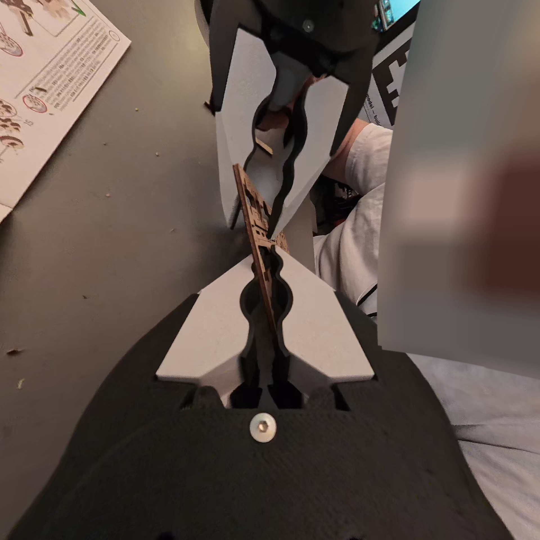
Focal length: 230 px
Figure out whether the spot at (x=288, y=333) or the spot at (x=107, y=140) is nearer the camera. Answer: The spot at (x=288, y=333).
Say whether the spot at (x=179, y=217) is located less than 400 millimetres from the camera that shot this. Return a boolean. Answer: True
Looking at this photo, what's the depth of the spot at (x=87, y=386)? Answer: 113 millimetres.
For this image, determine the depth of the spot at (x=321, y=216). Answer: 2135 millimetres.
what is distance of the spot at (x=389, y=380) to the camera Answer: 63 millimetres.
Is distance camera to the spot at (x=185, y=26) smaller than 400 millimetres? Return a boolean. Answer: True
